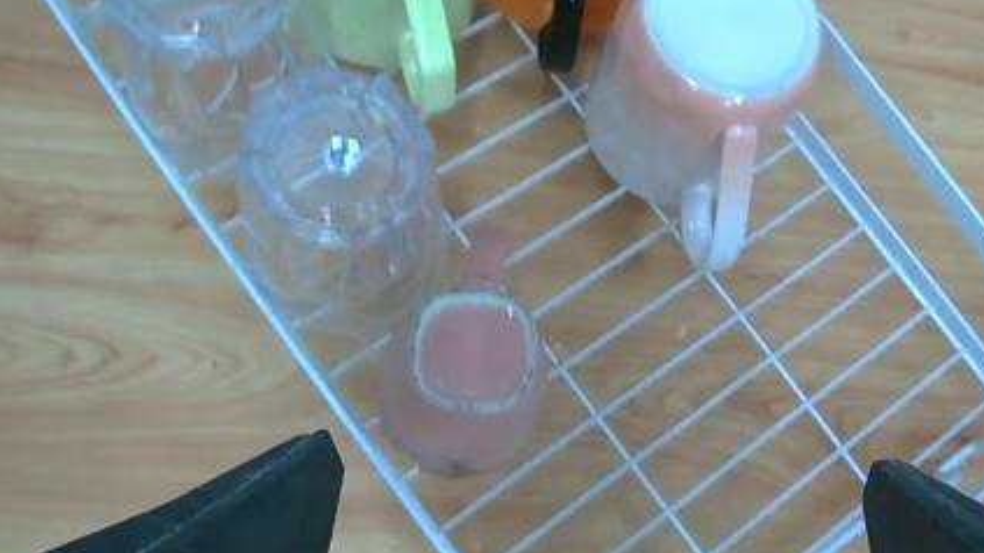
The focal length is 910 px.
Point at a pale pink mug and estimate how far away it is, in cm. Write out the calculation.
Location: (710, 61)
Edge pixels: (603, 51), (780, 128)
Apparent size = √((780 − 603)² + (128 − 51)²) = 193 px
Physical size ≈ 7.8 cm
Depth = focal length × physical size / apparent size = 910 × 7.8 / 193 = 36.8 cm
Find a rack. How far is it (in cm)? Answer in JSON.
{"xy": [668, 535], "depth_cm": 44.1}
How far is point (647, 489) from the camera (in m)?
0.443
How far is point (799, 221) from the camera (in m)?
0.495
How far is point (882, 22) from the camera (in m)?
0.536
